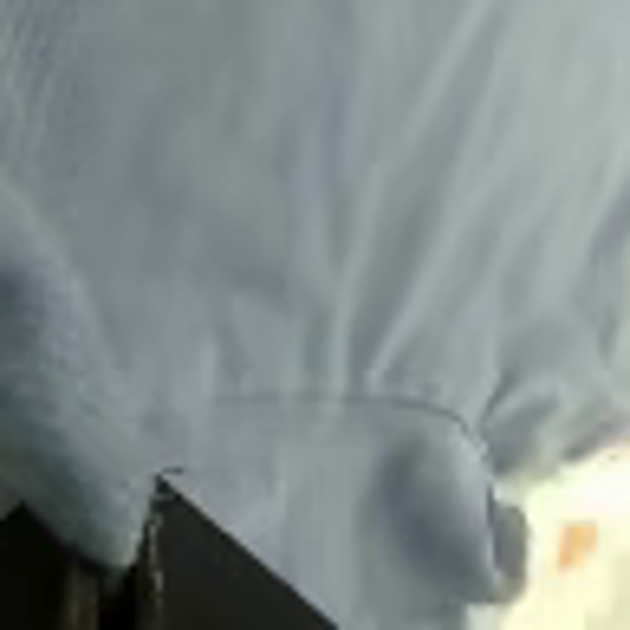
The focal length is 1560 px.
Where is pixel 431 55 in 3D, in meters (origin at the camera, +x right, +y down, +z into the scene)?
(0.020, -0.044, 0.267)

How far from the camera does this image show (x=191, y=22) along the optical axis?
213mm

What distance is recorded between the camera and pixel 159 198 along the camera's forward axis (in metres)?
0.220

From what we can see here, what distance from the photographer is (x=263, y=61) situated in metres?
0.229

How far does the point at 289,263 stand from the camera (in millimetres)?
253

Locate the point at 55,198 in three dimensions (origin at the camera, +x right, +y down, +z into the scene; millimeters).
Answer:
(-34, -15, 202)

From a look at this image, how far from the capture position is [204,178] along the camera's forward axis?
0.227 m

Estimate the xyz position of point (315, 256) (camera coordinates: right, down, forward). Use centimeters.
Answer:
(0.0, -1.0, 25.8)

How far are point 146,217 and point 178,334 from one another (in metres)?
0.024

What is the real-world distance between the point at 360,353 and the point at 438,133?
4.1 cm

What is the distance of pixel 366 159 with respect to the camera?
26.1 cm

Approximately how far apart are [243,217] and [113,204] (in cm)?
3.1

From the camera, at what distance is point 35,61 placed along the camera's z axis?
191 millimetres

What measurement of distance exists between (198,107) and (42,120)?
0.100ft

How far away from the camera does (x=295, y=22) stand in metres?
0.232

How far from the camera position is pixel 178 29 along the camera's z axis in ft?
0.692
